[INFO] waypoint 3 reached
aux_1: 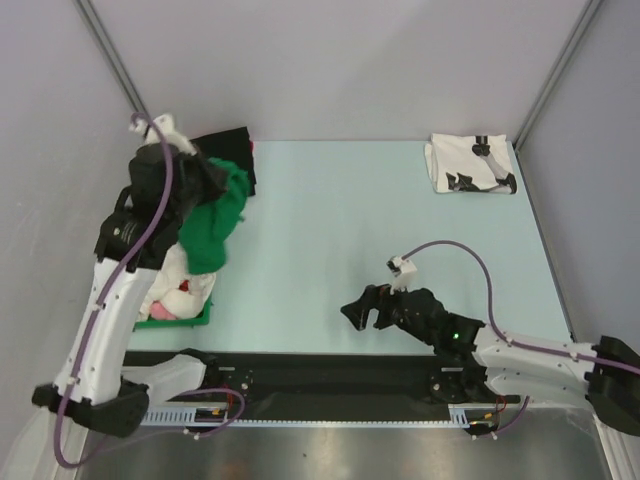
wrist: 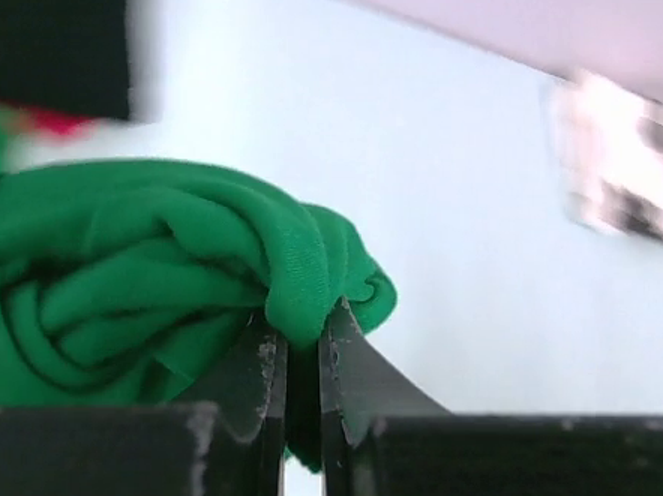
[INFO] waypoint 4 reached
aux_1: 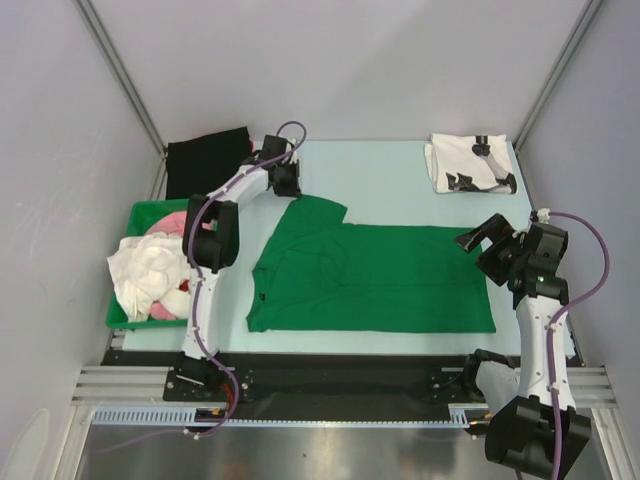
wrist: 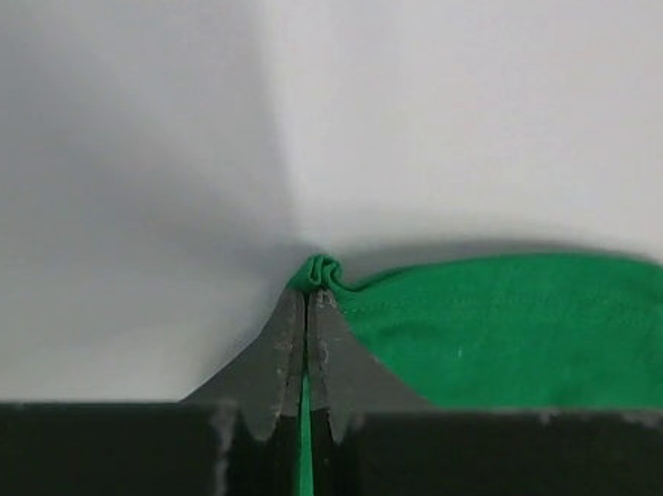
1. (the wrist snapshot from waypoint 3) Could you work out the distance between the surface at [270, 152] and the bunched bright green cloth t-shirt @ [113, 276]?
485 mm
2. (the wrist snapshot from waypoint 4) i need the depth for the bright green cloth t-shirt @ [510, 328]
176 mm
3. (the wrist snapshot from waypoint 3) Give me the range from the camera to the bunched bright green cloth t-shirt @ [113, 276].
127 mm
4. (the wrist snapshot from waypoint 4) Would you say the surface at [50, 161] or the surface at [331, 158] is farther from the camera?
The surface at [331, 158]
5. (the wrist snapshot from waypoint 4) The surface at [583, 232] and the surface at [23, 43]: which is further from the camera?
The surface at [583, 232]
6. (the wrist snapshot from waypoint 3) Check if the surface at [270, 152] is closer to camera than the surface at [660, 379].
Yes
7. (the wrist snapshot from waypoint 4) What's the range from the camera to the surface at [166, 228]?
138 mm
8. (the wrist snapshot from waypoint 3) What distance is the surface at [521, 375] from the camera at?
660 mm
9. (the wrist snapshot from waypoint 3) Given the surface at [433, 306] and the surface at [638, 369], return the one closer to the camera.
The surface at [433, 306]
